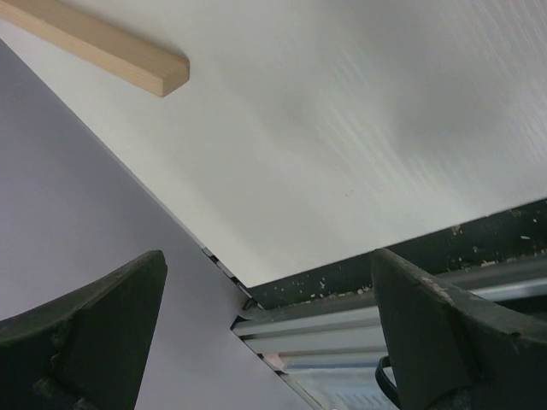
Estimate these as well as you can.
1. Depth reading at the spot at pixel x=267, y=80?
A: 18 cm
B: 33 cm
A
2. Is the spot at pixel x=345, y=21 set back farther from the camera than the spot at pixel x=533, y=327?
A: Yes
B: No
A
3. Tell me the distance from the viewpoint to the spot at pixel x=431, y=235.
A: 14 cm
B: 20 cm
B
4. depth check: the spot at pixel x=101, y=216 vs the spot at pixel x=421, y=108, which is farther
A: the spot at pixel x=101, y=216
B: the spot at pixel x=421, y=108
A
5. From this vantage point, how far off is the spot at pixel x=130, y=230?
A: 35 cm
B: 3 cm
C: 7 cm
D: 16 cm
A
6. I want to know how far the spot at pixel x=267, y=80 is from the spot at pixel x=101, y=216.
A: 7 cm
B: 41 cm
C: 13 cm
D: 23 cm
D
